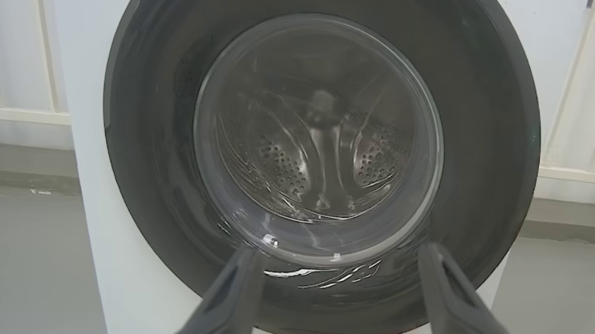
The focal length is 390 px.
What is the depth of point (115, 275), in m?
0.571
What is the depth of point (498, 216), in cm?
45.1
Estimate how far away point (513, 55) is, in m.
0.374
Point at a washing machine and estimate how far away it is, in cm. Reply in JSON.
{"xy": [317, 51], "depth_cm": 47.5}
